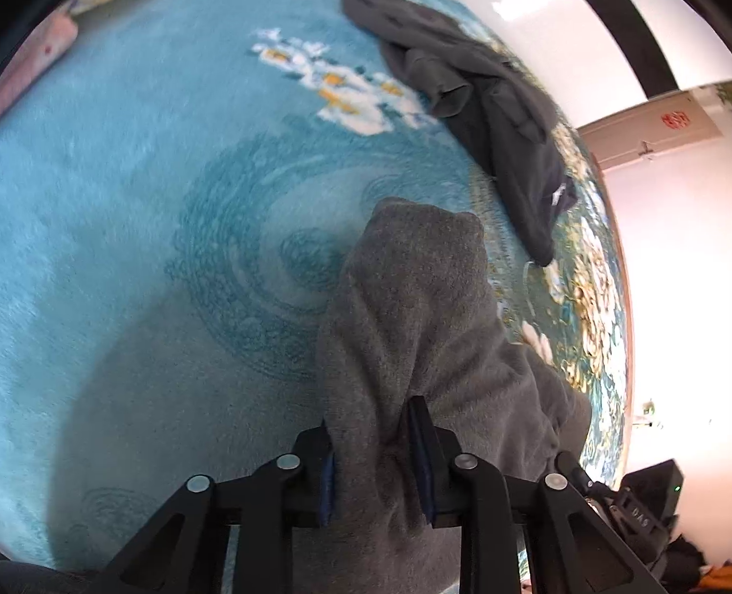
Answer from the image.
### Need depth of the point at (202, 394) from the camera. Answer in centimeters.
~13.7 cm.

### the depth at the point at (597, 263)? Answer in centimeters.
~58.3 cm.

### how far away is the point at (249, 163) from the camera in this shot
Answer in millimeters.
~187 mm.

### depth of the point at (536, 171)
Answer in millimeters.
~276 mm.

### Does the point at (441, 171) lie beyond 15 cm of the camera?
Yes.

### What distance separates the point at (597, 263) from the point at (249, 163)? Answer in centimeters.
~76.6 cm.

